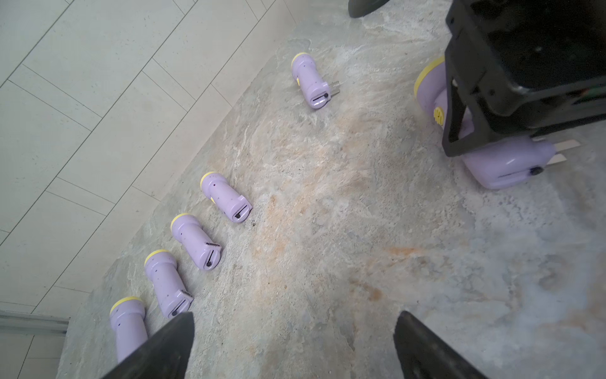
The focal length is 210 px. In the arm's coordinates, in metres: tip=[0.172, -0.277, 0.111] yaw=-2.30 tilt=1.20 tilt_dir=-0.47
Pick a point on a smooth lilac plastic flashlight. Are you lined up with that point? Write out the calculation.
Smooth lilac plastic flashlight: at (203, 249)
Spot straight below the gripper: (367, 341)
Gap right in the picture ≈ -0.199 m
Gap up in the picture ≈ 0.110 m
Picture right, in the arm's axes = (cos(yaw), sin(yaw)) = (cos(-2.30), sin(-2.30)) = (-0.666, -0.746)
Picture up, in the arm's axes = (-sin(yaw), cos(yaw)) = (0.746, -0.666)
Move = gap right × picture right + gap up × picture up = -0.199 × (-0.666, -0.746) + 0.110 × (0.746, -0.666) = (0.215, 0.075) m
Target = tip + move = (0.172, -0.277) + (0.215, 0.075) = (0.387, -0.202) m
Distance to move = √(0.215² + 0.075²) = 0.228 m
Lined up (within 0.02 m)? 0.228 ≥ 0.02, so no
